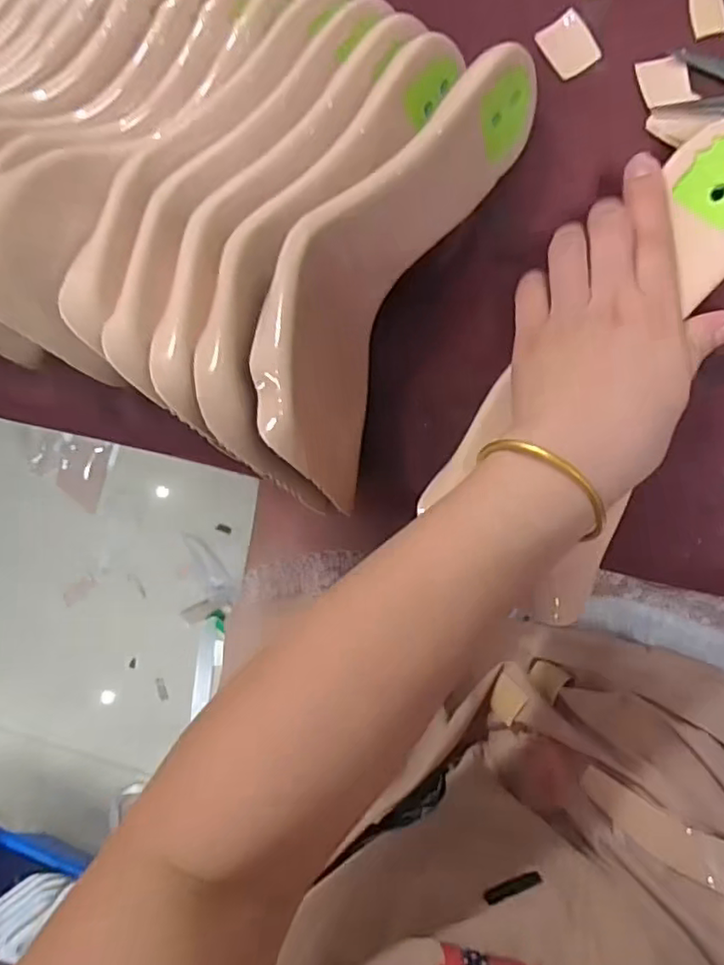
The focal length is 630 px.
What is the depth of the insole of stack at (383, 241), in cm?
30.1
